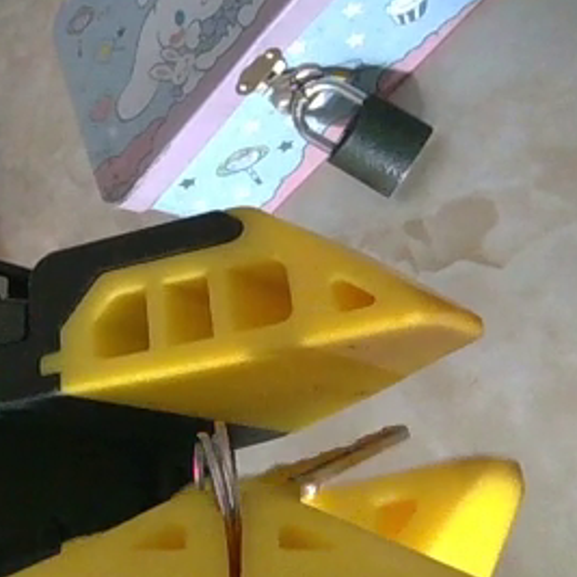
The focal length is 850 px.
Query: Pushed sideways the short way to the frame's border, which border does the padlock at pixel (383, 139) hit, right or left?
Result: right
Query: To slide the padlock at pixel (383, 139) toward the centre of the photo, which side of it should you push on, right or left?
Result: right
